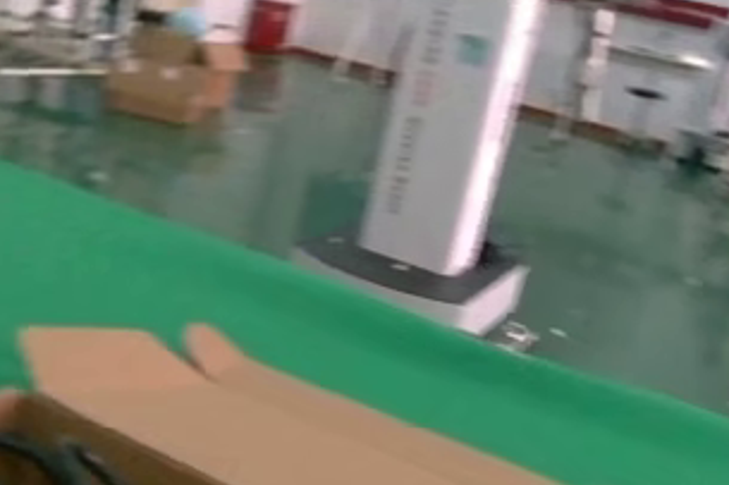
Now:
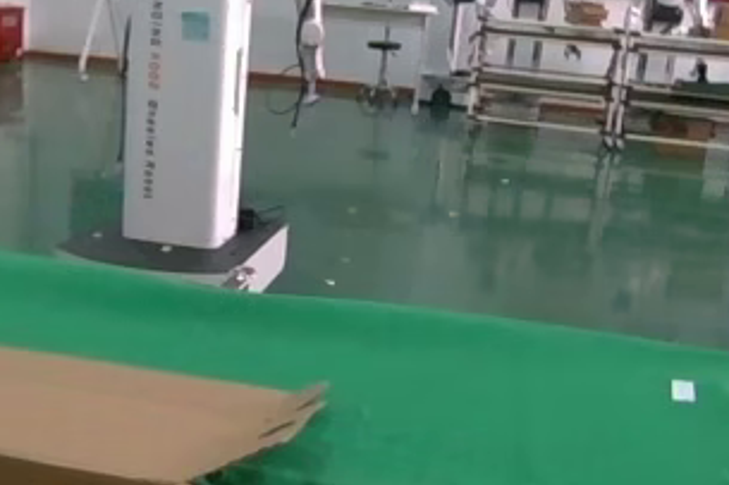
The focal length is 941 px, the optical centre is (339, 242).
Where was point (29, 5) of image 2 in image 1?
[303, 4]
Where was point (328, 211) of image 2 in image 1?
[560, 255]
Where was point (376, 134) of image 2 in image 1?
[621, 184]
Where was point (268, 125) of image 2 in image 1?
[524, 159]
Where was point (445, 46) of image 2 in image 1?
[711, 104]
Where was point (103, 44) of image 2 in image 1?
[366, 51]
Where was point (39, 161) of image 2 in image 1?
[285, 155]
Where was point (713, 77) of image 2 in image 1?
out of view
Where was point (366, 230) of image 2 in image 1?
[599, 283]
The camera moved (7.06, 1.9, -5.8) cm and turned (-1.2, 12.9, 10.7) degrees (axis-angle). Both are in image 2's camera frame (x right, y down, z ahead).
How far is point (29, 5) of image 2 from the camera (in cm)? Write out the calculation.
Match in image 1: (303, 4)
Lens distortion: small
Without the rotation = (303, 4) rotated by (1.2, -12.9, -10.7) degrees = (37, 5)
Parallax in x = 37 - 29 = 8 px, too small to triangulate
Estimated depth: about 717.8 cm
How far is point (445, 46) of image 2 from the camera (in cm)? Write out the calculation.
Match in image 1: (711, 104)
Lens distortion: small
Without the rotation = (711, 104) rotated by (1.2, -12.9, -10.7) degrees = (453, 48)
Parallax in x = 453 - 445 = 8 px, too small to triangulate
Estimated depth: about 652.3 cm
